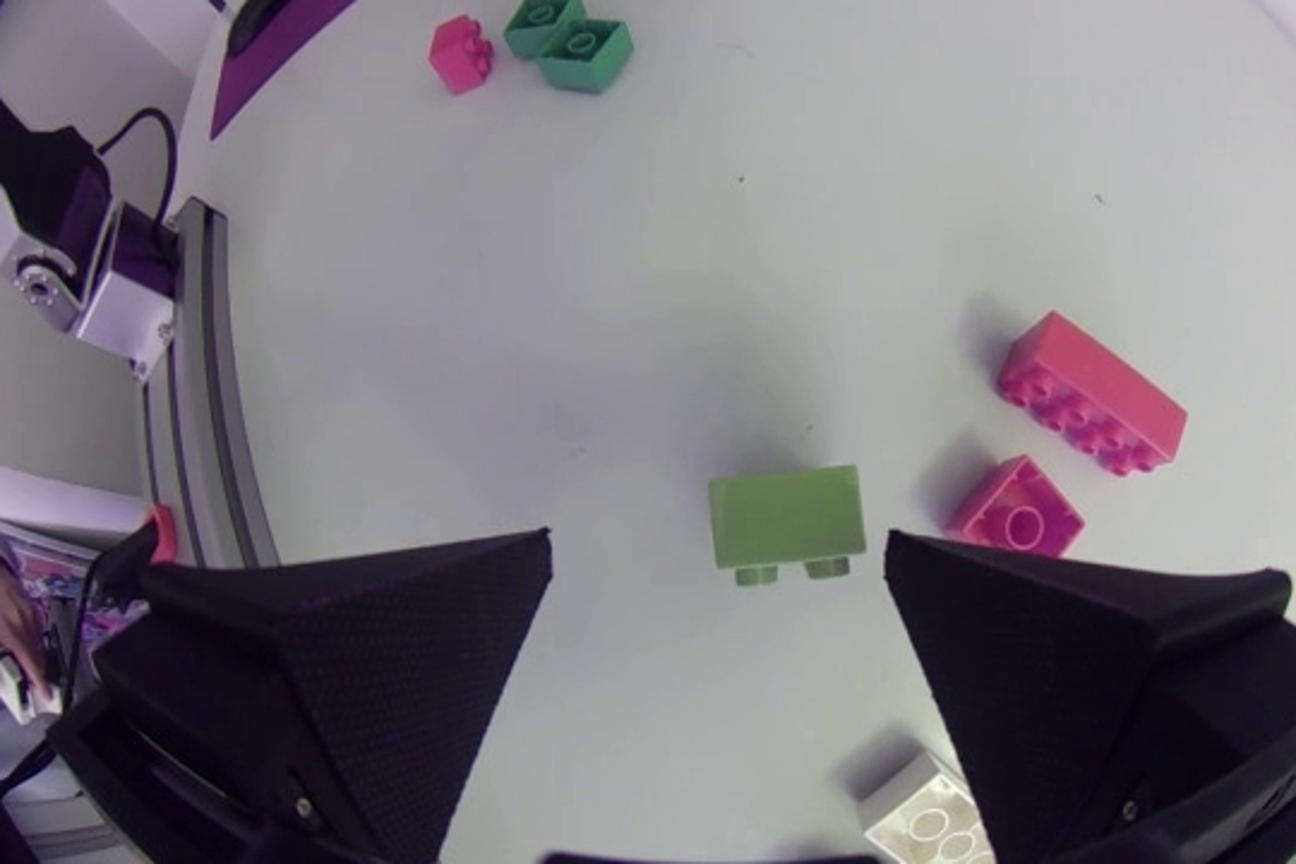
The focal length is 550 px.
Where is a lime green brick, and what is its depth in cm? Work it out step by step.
Position in the image: (786, 517)
Edges: (712, 534), (863, 518)
Apparent size = √((863 − 712)² + (534 − 518)²) = 152 px
Physical size ≈ 3.1 cm
Depth = focal length × physical size ÷ apparent size = 550 × 3.1 ÷ 152 = 11.2 cm
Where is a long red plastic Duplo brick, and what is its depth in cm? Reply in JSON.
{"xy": [1078, 387], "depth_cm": 14.0}
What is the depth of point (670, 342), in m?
0.19
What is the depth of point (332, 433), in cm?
19.7
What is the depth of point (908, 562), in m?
0.10
